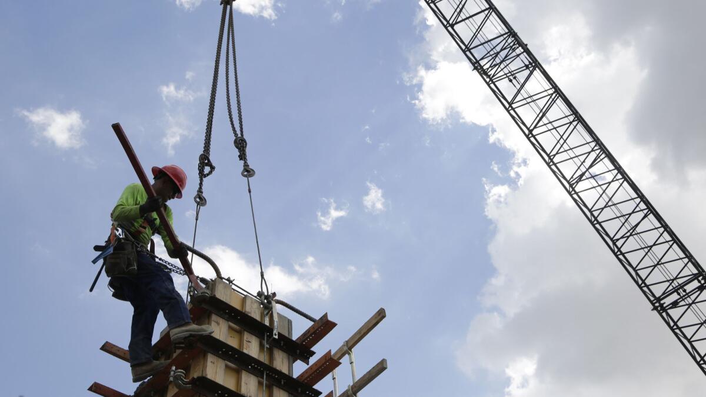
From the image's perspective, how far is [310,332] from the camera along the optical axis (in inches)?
345

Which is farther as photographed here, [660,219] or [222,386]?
[660,219]

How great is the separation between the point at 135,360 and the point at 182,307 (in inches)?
28.2

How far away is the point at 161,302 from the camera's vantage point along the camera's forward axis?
684 centimetres

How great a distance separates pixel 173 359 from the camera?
7.43 meters

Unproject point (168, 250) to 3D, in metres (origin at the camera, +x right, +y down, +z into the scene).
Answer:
(-1.93, 0.54, 7.28)

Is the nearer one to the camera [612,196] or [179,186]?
[179,186]

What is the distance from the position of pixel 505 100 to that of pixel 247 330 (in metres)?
22.8

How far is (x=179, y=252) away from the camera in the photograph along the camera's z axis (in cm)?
712

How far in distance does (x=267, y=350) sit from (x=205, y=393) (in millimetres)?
1392

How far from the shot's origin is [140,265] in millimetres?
7141

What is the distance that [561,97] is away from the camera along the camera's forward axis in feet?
93.7

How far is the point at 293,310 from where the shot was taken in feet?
30.1

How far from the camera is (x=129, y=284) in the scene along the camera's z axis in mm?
7207

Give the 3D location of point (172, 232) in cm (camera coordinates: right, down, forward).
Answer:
(-183, 34, 705)

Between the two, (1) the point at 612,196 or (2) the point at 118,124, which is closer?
(2) the point at 118,124

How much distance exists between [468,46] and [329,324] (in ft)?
74.5

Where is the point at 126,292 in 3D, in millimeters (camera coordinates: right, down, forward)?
(-2340, 968, 7199)

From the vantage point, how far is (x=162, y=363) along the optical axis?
23.1 feet

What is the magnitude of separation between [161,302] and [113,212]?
1.01 meters

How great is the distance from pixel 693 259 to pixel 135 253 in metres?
24.1
